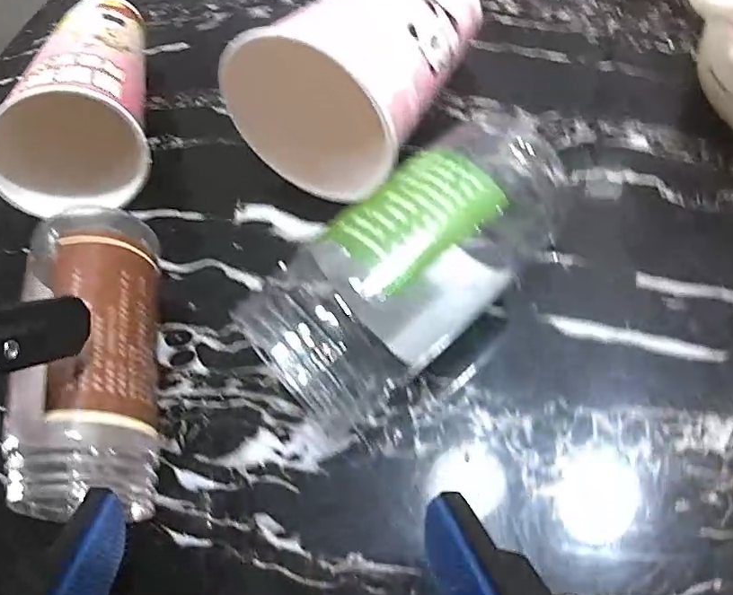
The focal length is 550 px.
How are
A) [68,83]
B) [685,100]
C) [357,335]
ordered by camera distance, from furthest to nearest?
1. [685,100]
2. [68,83]
3. [357,335]

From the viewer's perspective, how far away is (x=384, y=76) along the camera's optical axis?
0.673ft

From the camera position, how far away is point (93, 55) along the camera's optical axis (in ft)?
0.81

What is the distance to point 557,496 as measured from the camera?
186mm

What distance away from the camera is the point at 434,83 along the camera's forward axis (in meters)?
0.24

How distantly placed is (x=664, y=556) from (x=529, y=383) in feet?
0.29

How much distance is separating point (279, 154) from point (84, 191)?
120 mm

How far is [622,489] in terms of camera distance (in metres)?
0.18

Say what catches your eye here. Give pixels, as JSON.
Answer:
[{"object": "clear brown-label bottle", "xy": [98, 360]}, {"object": "clear green-label bottle", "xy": [403, 261]}]

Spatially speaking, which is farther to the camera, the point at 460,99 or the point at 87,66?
the point at 460,99

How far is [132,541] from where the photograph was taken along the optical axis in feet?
0.63

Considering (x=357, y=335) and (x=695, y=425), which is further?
(x=695, y=425)

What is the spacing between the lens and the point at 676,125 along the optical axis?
271 mm

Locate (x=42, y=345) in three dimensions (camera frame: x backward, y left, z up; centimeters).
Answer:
(-13.4, 9.0, -1.2)

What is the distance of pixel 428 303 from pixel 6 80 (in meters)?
0.45

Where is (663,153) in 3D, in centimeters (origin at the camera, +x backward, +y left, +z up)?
(-26.1, -16.2, 8.0)

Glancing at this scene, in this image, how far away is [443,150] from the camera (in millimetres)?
197

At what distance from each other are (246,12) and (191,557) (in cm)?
36.7
